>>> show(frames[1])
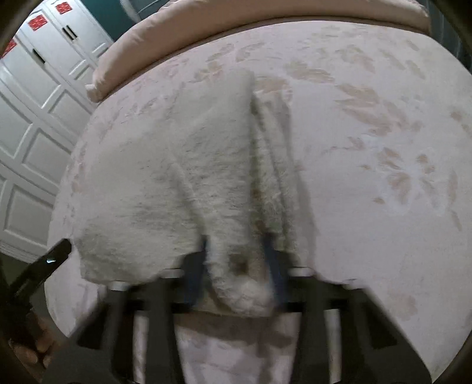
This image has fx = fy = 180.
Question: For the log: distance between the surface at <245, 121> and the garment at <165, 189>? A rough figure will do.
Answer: 67 millimetres.

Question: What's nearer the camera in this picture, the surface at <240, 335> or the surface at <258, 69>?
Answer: The surface at <240, 335>.

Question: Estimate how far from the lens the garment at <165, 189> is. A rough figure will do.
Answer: 112 millimetres.

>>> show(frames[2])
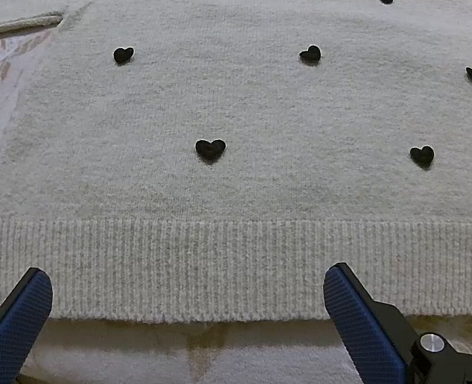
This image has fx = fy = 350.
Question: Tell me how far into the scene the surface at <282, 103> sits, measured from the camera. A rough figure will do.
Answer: 259 millimetres.

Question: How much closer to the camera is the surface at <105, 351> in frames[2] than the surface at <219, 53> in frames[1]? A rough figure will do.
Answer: 127 millimetres.

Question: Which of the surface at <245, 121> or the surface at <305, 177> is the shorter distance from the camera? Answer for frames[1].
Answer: The surface at <245, 121>.

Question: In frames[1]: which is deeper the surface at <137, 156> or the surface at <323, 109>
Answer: The surface at <323, 109>.

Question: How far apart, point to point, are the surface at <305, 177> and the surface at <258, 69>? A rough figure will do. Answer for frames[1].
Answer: 201 millimetres.

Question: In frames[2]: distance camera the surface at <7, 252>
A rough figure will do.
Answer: 202 millimetres.

